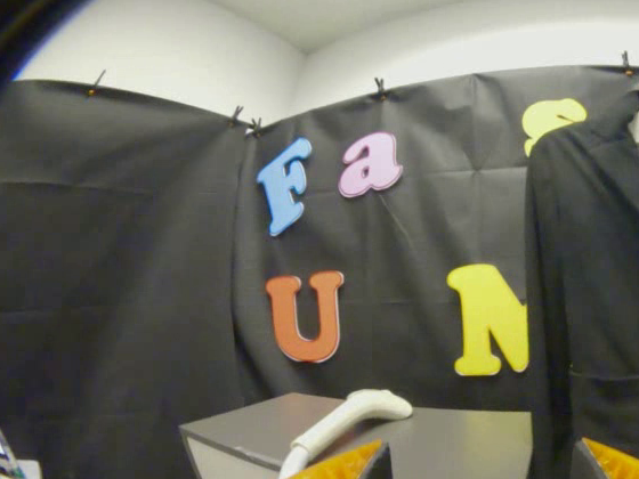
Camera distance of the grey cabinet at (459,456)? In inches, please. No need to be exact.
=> Maybe 14 in.
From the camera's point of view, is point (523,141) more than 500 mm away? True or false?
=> True.
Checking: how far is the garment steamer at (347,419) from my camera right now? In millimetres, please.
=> 461 mm.
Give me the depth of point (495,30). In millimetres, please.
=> 1116 mm or so.
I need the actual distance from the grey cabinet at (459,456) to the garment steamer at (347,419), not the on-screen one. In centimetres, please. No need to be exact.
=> They're about 17 cm apart.
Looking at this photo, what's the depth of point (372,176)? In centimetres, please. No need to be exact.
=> Approximately 104 cm.
